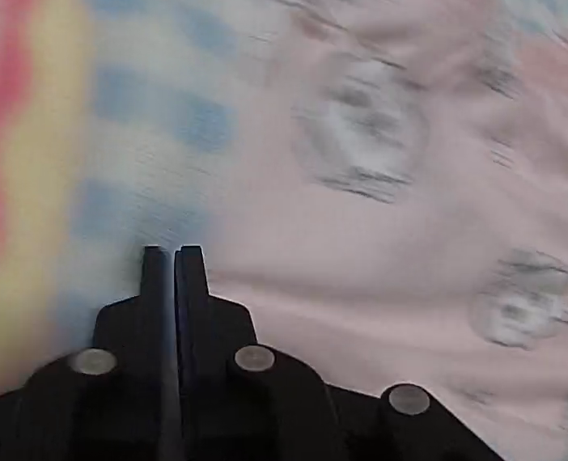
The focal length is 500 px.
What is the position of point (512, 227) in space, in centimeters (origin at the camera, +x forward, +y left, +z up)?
(16.6, -8.2, -0.2)

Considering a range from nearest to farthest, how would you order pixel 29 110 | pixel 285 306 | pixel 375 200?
pixel 29 110
pixel 285 306
pixel 375 200

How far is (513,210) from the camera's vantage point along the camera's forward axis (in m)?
0.17

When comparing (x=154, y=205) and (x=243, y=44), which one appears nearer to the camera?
(x=154, y=205)

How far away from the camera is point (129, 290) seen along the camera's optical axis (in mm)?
107

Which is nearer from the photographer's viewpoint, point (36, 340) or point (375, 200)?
point (36, 340)

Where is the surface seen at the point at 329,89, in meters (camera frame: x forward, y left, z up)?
(0.149, -0.015, 0.043)

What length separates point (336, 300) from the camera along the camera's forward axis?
0.429ft

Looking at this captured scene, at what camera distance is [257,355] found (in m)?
0.09

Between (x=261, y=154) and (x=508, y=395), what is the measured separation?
0.12 meters

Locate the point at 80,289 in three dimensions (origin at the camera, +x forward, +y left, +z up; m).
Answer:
(0.101, 0.043, -0.014)

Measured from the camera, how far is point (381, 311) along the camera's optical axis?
0.14 meters

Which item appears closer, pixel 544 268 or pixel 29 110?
pixel 29 110

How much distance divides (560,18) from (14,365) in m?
0.29

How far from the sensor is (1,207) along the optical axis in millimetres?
96

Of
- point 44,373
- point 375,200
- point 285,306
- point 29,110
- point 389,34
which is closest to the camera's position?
point 44,373

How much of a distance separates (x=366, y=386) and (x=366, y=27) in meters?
0.12

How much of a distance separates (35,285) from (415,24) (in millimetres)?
160

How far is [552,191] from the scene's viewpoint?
17.9cm

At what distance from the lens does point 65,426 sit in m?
0.06

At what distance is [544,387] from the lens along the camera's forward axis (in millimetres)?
156
